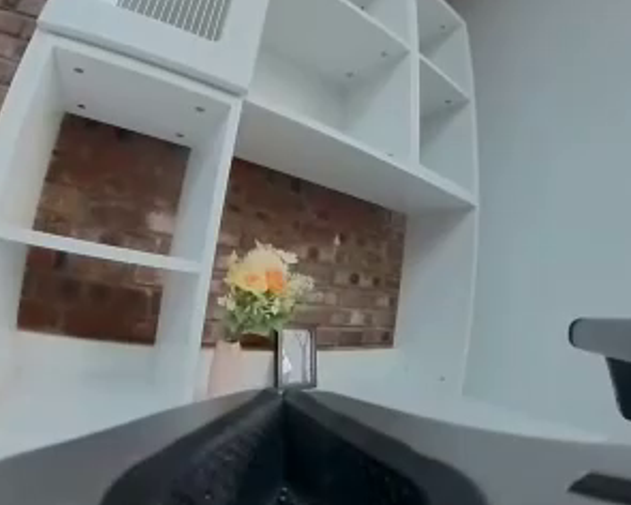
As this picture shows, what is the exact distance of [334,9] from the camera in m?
0.577

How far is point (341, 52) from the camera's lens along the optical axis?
0.713 metres

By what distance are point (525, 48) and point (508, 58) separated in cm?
7.7

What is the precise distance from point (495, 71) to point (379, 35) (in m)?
0.732

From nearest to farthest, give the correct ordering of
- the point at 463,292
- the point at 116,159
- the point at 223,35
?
the point at 223,35, the point at 116,159, the point at 463,292

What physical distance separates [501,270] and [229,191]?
2.379 ft

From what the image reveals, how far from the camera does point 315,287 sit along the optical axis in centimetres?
89.8

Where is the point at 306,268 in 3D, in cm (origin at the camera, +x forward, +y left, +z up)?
(87.8, 2.3, -4.4)

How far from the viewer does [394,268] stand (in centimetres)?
110.4

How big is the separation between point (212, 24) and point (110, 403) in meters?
0.591

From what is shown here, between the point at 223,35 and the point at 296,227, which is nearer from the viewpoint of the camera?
the point at 223,35

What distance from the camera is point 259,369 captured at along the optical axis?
69.1 centimetres

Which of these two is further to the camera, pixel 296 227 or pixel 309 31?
pixel 296 227

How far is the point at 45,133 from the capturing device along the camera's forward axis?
36.6cm

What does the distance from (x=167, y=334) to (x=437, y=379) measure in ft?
2.308

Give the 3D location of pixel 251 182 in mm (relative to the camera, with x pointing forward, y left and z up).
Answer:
(771, 157, 172)

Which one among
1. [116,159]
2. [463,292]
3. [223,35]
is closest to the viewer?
[223,35]

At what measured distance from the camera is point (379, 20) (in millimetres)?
773

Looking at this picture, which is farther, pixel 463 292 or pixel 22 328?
pixel 463 292

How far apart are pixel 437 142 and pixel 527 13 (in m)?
0.764

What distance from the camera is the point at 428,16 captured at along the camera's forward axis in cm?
83.9

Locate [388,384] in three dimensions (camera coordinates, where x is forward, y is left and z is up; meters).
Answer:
(0.853, -0.201, -0.359)

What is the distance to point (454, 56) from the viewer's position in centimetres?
89.0
